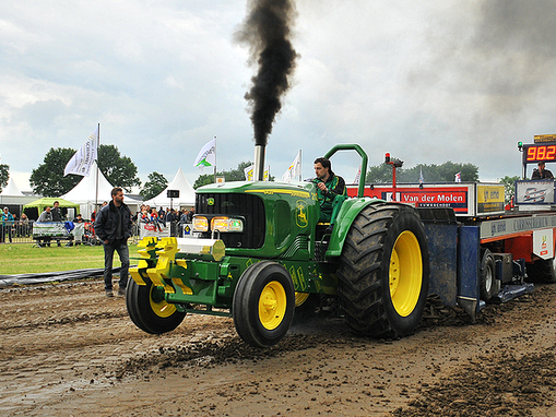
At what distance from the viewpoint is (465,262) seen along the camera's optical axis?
6.54 m

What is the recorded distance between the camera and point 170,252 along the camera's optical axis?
4.69 meters

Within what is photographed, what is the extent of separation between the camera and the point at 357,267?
16.8ft

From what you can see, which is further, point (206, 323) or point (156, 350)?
point (206, 323)

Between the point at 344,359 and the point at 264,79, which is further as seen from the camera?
the point at 264,79

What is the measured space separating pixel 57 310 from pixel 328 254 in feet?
13.6

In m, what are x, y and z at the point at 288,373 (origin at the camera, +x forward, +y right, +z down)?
(4.39, 0.09, 1.35)

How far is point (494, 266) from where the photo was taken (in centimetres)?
761

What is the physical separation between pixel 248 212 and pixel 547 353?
3.13 meters

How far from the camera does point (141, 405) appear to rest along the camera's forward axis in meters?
3.72

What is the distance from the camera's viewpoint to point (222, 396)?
12.7 feet

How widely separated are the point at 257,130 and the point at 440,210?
99.3 inches

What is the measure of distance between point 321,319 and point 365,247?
61.9 inches

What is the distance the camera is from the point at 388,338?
5.48 m

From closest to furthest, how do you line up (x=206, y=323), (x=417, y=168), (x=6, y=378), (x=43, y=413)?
(x=43, y=413) → (x=6, y=378) → (x=206, y=323) → (x=417, y=168)

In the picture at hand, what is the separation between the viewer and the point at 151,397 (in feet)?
12.7

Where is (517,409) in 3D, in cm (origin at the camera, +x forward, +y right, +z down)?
(360, 162, 137)

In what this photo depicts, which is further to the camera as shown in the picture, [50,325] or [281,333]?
[50,325]

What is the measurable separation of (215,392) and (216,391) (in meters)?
0.02

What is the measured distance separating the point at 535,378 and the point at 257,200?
2.78 meters

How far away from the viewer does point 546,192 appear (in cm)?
1170

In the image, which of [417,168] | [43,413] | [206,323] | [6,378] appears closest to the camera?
[43,413]

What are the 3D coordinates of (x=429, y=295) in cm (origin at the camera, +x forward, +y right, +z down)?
(661, 188, 107)
